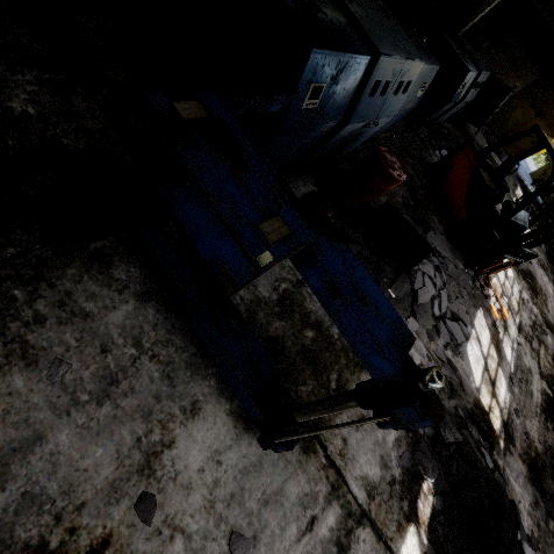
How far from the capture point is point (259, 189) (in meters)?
1.97

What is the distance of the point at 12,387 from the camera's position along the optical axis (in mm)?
2339

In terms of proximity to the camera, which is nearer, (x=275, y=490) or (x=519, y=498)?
(x=275, y=490)

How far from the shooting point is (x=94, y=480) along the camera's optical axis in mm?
2457

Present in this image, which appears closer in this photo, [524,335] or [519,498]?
[519,498]

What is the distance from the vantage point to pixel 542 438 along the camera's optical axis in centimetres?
715

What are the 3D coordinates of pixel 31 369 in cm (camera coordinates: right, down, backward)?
(-162, 60, -244)

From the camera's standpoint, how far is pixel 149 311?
123 inches

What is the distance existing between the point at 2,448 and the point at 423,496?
13.7 ft

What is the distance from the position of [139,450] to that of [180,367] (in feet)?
2.17

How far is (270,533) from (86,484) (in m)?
1.51

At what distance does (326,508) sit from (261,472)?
778 millimetres

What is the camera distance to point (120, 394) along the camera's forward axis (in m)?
2.75

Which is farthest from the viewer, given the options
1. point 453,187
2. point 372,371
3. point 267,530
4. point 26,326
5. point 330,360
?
point 453,187

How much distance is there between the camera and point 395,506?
4.10 m

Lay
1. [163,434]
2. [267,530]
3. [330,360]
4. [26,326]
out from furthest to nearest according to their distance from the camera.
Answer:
[330,360], [267,530], [163,434], [26,326]

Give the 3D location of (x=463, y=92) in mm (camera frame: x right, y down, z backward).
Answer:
(5553, -5541, -10890)

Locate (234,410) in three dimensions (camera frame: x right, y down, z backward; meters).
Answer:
(-0.38, 1.13, -3.30)

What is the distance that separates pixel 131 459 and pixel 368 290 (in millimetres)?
1991

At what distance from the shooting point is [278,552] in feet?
10.1

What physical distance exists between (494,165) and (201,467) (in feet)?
29.9

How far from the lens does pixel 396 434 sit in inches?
180

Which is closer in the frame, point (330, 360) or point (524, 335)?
point (330, 360)
